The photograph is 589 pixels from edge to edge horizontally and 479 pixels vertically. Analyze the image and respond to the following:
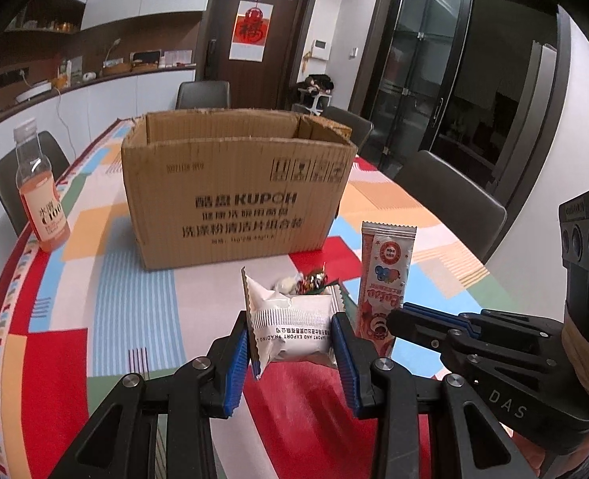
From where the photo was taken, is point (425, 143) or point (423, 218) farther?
point (425, 143)

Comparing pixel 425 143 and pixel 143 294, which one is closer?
pixel 143 294

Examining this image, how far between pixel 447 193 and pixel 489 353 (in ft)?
2.12

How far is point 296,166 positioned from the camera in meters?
0.23

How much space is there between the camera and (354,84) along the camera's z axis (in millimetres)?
1722

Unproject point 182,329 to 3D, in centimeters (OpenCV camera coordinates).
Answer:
(-10.7, 8.5, 20.4)

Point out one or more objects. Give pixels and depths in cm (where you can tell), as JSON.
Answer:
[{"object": "cardboard box", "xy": [236, 193], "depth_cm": 22.5}, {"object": "white packet", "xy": [291, 324], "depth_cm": 10.1}, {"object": "drink bottle", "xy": [41, 201]}]

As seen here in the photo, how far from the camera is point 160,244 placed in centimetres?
22.8

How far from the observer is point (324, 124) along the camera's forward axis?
0.30 m

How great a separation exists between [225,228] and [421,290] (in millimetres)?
275

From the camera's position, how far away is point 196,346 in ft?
0.64

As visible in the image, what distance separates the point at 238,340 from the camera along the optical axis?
0.09 m

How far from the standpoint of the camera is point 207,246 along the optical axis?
255mm

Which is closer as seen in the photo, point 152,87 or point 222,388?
point 222,388

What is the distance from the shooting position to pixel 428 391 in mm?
63

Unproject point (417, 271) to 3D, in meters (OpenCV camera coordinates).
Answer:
(0.191, 0.046, 0.343)

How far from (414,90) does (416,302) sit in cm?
167.7

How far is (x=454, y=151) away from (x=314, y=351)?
3.61 meters
